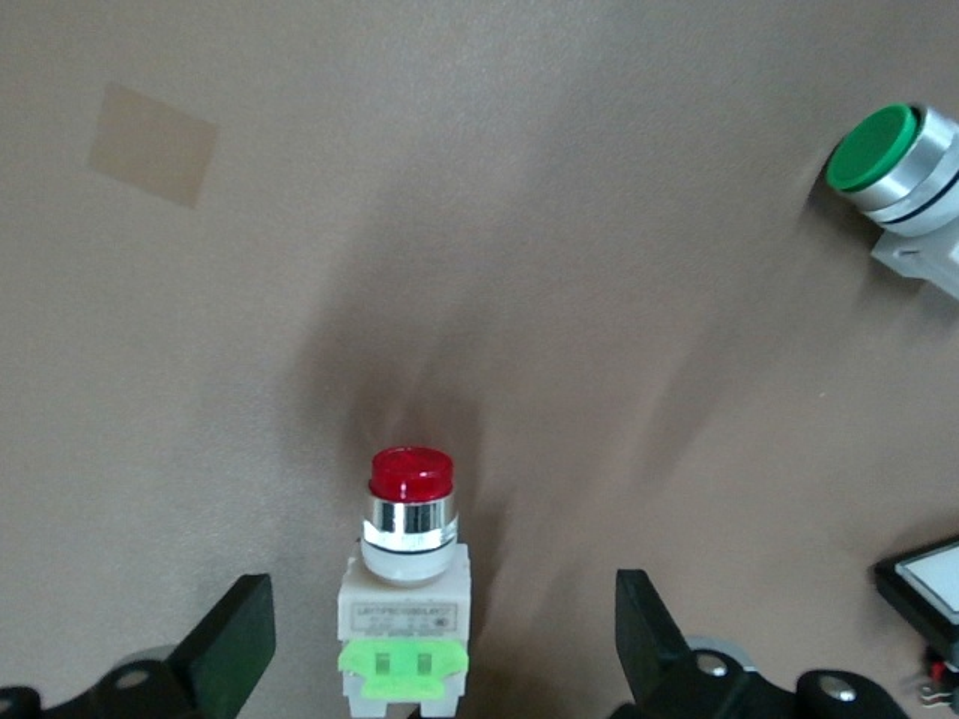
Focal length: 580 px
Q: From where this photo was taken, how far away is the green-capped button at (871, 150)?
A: 15.3 centimetres
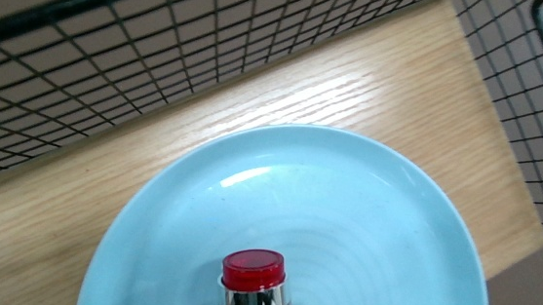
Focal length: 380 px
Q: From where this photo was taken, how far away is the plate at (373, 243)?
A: 17.7 centimetres
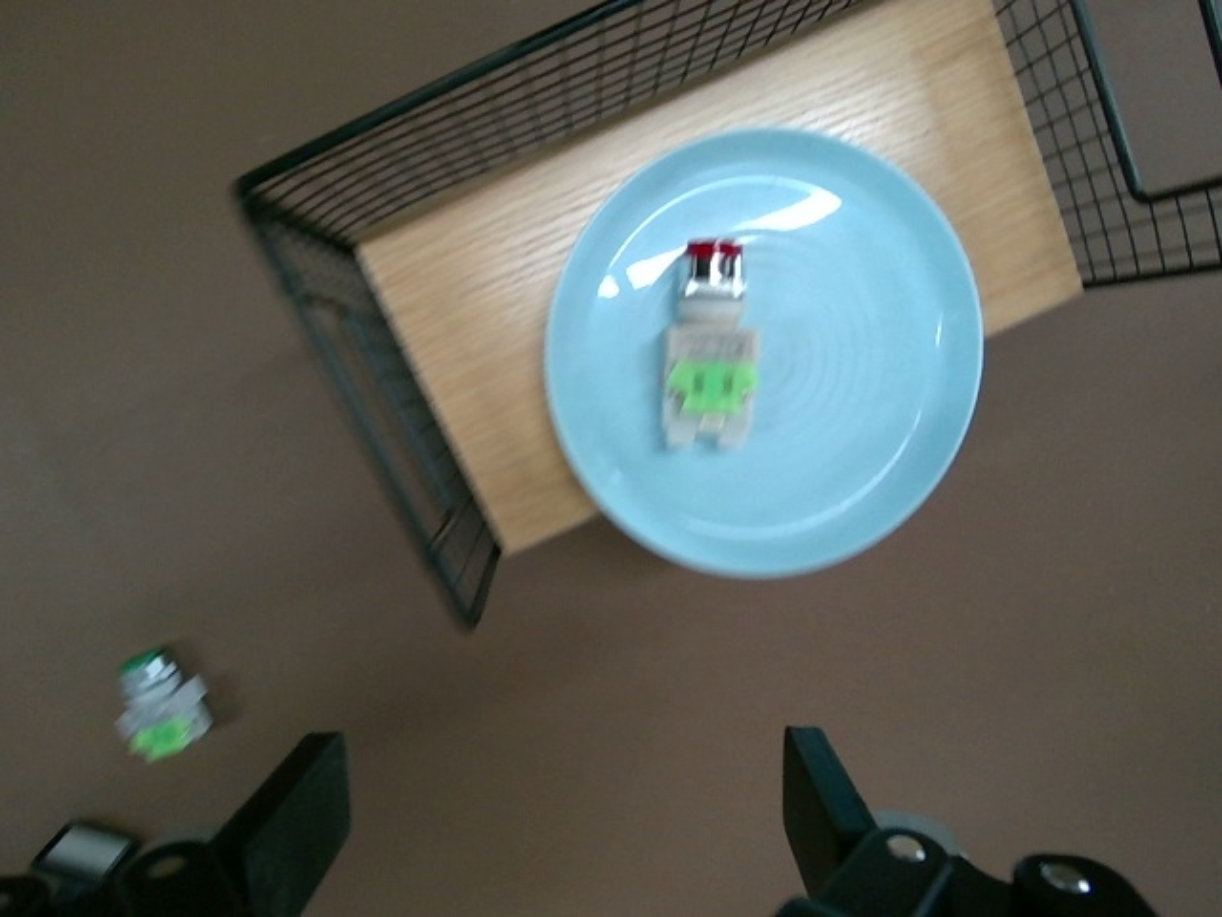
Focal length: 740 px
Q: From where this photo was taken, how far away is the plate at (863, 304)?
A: 30.3 centimetres
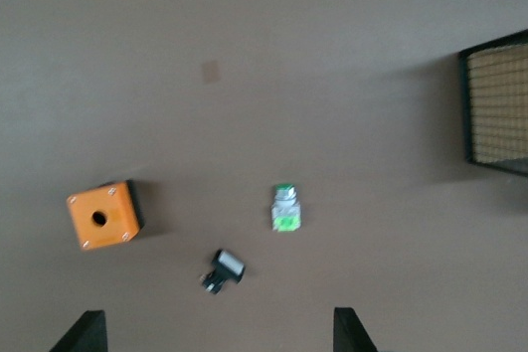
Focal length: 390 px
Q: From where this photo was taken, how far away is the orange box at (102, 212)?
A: 52.4 centimetres
